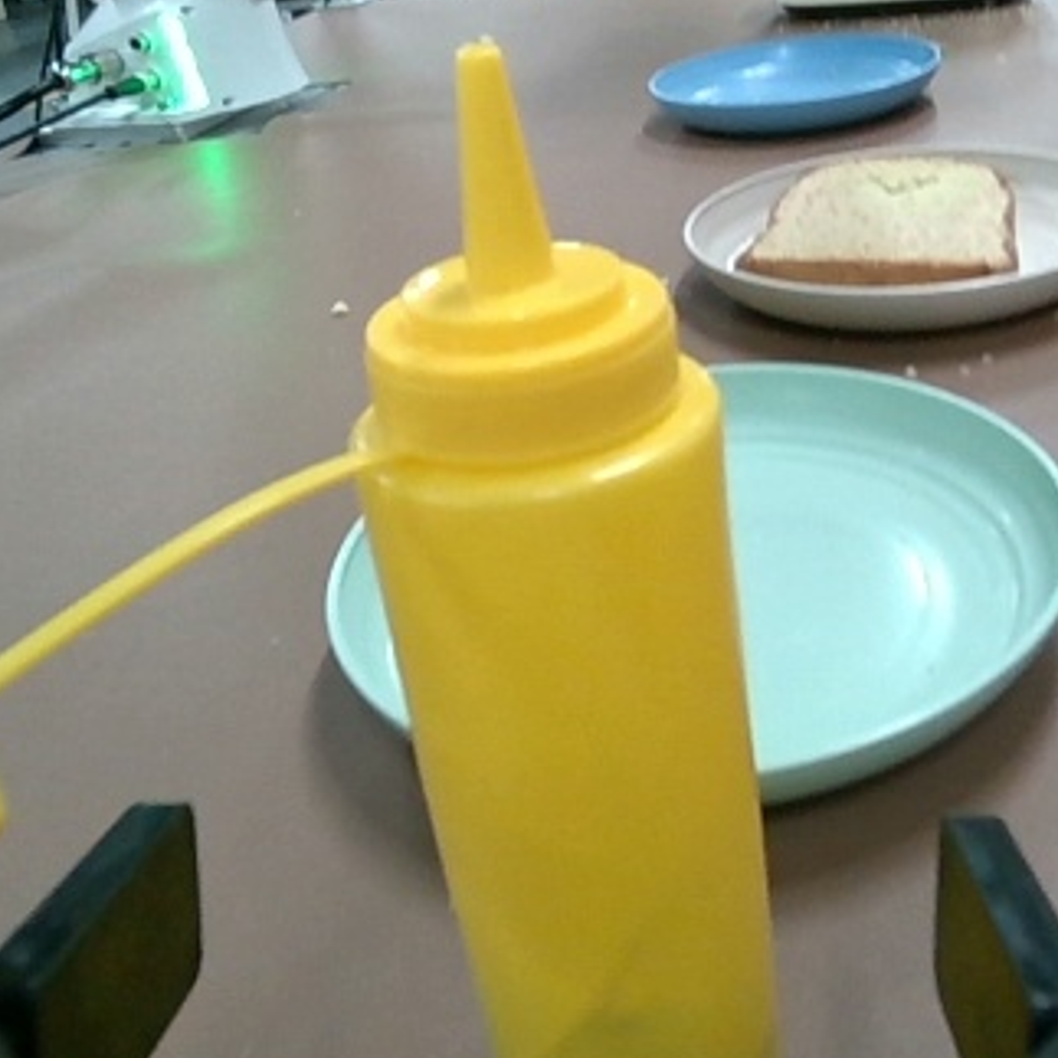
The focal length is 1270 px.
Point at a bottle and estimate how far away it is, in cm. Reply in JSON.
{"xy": [542, 486], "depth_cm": 13.9}
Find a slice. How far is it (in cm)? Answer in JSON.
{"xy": [886, 217], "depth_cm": 56.7}
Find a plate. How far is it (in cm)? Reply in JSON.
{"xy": [905, 529], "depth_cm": 36.1}
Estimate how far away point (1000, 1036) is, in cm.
12.0
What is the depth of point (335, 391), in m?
0.514
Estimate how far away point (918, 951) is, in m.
0.238
